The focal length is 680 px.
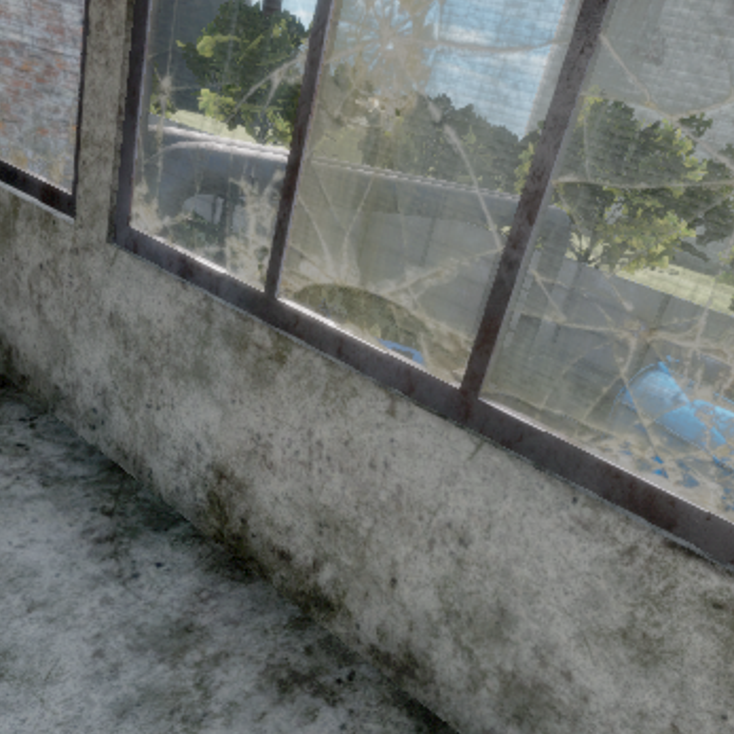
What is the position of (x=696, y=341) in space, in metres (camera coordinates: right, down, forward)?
(9.73, -0.69, 19.58)

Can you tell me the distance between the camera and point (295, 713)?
1697mm

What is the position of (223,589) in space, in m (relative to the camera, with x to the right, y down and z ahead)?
(-0.45, 0.70, 2.09)

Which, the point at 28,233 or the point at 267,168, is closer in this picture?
the point at 28,233

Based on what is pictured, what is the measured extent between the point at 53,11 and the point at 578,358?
17611mm

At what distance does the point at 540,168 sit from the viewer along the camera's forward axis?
4.85 feet

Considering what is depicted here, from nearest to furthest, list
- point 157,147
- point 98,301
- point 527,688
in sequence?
point 527,688 → point 98,301 → point 157,147

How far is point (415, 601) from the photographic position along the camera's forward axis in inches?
70.6

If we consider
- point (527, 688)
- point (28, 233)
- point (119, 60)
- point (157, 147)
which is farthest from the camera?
point (157, 147)

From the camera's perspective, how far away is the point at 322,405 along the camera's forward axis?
192 cm

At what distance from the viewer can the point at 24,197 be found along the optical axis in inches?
110

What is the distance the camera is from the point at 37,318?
2837mm

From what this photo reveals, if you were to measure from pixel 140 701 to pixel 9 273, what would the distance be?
6.52ft

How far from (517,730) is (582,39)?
1.60 meters

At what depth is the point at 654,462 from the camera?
550 inches

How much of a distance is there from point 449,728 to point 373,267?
2545 cm

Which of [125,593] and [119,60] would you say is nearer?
[125,593]

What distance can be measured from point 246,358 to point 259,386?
0.09 m

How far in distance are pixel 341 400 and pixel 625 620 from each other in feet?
2.97

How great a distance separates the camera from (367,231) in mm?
26771

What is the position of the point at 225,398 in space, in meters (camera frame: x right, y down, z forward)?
(-0.45, 0.11, 2.18)

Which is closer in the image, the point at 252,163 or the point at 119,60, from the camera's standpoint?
the point at 119,60

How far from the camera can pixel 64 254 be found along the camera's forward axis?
8.68 ft
